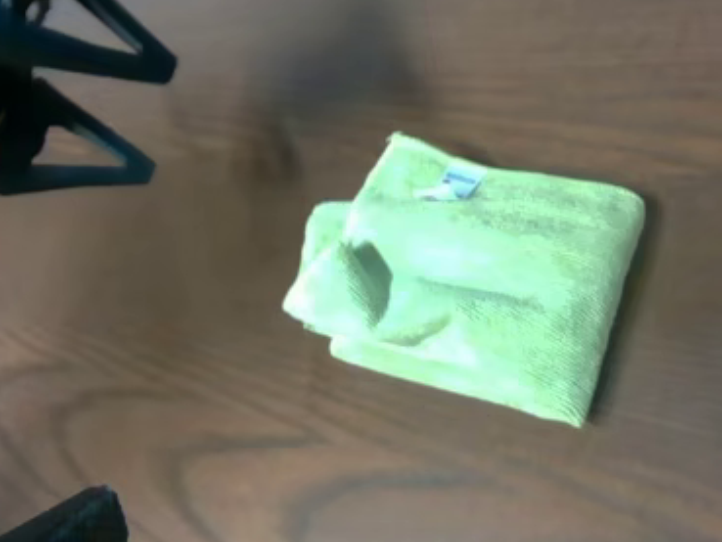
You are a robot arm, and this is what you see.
The physical width of the cloth seen at <456, 290> comes out to 116 millimetres.
In the real world, the longest dimension of the cloth seen at <456, 290> is about 163 millimetres.
The cloth seen at <456, 290> is at a depth of 290 millimetres.
